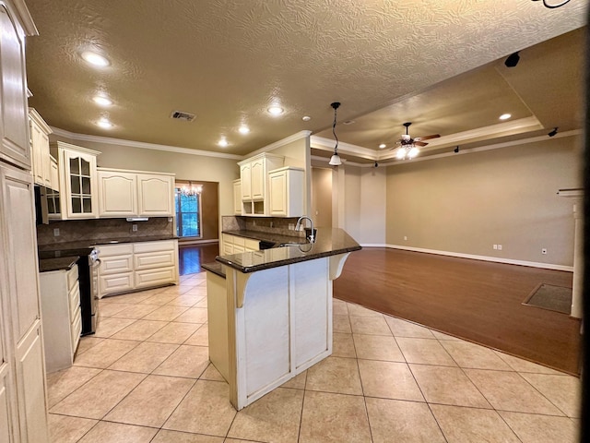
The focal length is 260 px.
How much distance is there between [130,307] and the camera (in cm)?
346

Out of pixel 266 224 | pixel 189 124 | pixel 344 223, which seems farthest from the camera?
pixel 344 223

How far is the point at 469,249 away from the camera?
6227mm

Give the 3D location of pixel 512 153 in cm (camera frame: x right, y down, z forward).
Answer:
(468, -146, 552)

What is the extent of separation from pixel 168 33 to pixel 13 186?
1.45m

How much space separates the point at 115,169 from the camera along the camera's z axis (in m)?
4.05

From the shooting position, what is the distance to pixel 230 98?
290 cm

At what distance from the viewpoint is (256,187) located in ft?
15.7

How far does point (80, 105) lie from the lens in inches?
120

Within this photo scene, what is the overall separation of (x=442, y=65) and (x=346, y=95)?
3.06 feet

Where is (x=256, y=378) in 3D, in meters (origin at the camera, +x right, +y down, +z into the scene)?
(-0.28, 1.13, 1.84)

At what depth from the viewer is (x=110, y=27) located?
1812mm

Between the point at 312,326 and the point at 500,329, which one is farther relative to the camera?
the point at 500,329

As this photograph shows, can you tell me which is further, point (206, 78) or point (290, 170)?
point (290, 170)

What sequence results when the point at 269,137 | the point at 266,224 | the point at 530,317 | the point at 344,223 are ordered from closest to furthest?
1. the point at 530,317
2. the point at 269,137
3. the point at 266,224
4. the point at 344,223

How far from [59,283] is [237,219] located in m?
3.88

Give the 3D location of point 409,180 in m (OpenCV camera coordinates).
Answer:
(3.31, -1.18, 7.39)

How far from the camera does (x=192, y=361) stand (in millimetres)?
2291

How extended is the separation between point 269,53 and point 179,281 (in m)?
4.00

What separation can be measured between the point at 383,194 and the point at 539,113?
4440mm

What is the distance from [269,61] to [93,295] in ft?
9.85

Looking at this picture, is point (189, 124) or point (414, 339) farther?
point (189, 124)

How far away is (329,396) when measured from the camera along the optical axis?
187 centimetres
